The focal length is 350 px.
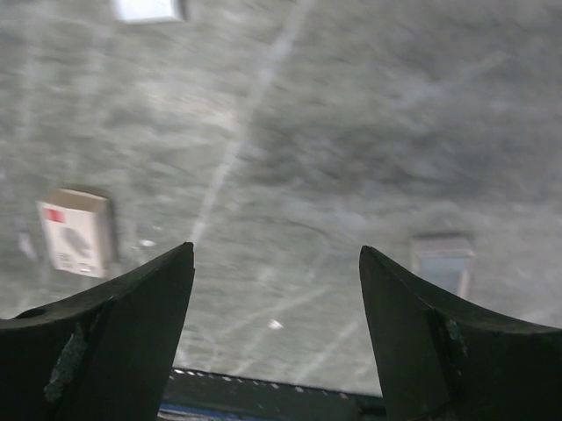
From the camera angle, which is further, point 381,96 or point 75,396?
point 381,96

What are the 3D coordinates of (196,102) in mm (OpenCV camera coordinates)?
(-45, -52, 168)

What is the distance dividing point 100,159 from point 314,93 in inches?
4.84

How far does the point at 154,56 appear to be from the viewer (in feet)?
0.520

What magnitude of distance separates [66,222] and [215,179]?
0.090m

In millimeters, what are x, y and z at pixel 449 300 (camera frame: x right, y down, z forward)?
(41, 23, 86)

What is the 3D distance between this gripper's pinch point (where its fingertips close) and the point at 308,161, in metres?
0.055

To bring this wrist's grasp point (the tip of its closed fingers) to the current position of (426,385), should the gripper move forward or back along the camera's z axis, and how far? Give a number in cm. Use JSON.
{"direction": "back", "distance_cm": 7.4}

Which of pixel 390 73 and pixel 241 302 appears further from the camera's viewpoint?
pixel 241 302

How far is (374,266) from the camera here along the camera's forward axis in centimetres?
12.1

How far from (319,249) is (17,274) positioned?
8.66 inches

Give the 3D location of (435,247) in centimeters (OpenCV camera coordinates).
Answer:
(8.5, 2.2, 19.7)

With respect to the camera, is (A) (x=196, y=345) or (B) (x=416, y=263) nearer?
(B) (x=416, y=263)

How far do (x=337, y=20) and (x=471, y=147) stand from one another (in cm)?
8.8

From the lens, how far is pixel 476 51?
145 mm

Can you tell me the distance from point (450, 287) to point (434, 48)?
0.134m

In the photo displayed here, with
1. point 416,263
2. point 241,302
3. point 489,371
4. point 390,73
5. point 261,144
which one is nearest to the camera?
point 489,371

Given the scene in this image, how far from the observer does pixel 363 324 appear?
0.796 feet

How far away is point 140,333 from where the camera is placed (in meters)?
0.096

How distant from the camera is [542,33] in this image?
14.0 centimetres

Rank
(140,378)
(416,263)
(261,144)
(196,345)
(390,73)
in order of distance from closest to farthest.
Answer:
(140,378) → (390,73) → (261,144) → (416,263) → (196,345)

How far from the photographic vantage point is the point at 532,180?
0.174 m

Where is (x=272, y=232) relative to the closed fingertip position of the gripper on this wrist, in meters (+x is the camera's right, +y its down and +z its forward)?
(-0.003, -0.004, 0.057)

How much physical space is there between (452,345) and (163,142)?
16.4cm

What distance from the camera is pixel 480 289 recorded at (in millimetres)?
215

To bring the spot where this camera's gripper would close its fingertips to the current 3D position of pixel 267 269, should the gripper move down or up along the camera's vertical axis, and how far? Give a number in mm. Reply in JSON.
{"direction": "down", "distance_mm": 21}

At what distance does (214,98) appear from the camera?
166 mm
